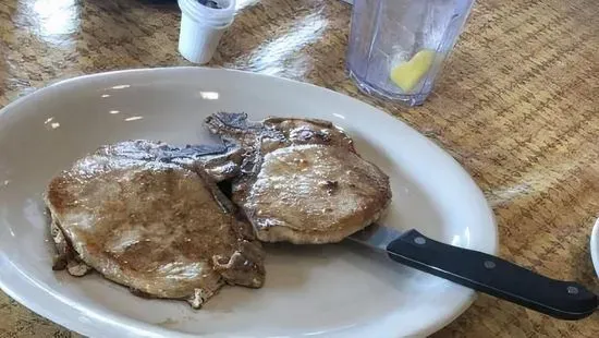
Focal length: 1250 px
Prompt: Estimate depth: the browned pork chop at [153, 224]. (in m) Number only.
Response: 0.780

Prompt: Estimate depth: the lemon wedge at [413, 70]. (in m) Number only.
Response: 1.022

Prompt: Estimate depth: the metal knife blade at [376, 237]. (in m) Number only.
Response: 0.819

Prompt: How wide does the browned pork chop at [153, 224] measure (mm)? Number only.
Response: 94

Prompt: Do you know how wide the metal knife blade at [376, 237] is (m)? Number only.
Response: 0.016

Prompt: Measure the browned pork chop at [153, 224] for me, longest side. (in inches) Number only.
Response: 5.7

